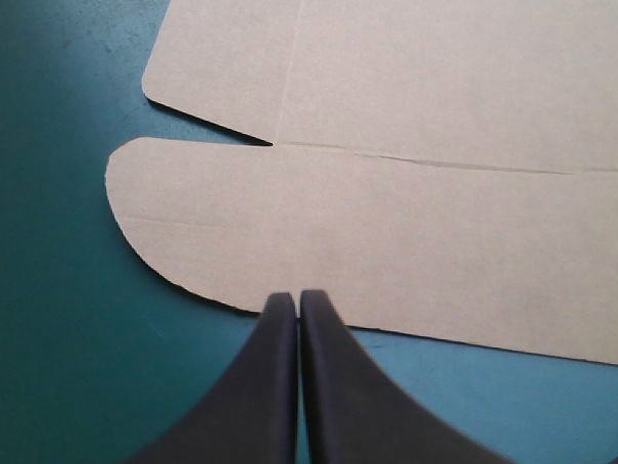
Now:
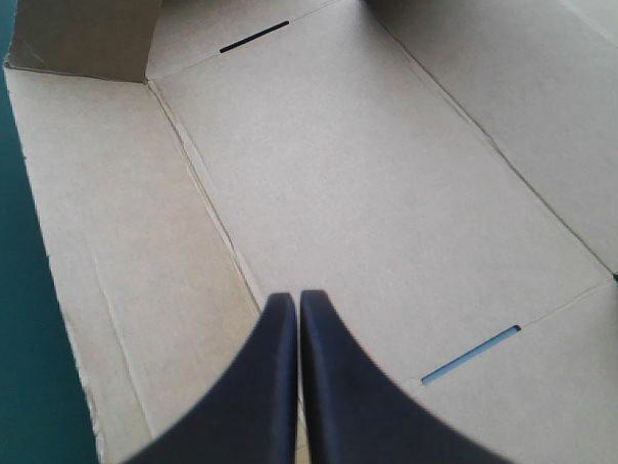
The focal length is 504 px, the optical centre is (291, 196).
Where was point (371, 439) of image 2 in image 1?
on the gripper
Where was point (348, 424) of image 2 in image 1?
on the gripper
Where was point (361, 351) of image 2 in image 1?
on the gripper
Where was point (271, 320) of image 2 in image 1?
on the gripper
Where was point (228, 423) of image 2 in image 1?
on the gripper
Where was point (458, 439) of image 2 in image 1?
on the gripper
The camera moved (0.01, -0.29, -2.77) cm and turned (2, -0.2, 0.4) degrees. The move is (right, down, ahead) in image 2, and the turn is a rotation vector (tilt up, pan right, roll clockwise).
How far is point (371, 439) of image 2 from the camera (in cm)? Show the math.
In image 1: it moves with the camera, so can't triangulate
Depth ≈ 6.2 cm
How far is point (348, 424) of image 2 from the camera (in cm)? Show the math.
In image 1: it moves with the camera, so can't triangulate
Depth ≈ 6.6 cm
